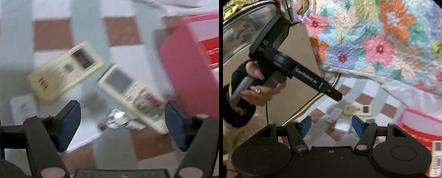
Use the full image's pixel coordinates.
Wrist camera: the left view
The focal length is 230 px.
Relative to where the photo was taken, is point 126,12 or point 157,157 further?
point 126,12

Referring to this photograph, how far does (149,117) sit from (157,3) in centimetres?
24.9

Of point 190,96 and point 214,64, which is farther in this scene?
point 214,64

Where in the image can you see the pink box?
(190,70)

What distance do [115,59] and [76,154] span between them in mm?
176

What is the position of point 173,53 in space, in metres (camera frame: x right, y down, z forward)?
(0.110, -0.059, 0.391)

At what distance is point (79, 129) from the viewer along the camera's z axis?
0.325 meters

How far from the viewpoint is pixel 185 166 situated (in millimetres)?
67

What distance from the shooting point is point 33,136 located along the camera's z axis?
86 millimetres

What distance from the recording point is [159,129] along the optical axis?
0.368 metres

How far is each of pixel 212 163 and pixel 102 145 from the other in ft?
0.964

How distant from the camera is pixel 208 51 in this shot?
1.466 ft

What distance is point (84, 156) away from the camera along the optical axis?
0.339 metres

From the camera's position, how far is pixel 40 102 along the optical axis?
0.351 meters

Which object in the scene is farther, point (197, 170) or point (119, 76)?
point (119, 76)

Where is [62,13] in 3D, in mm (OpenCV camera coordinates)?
(-89, -137, 418)

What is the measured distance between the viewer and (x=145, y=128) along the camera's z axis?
37.7 centimetres

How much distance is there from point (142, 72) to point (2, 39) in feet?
0.827
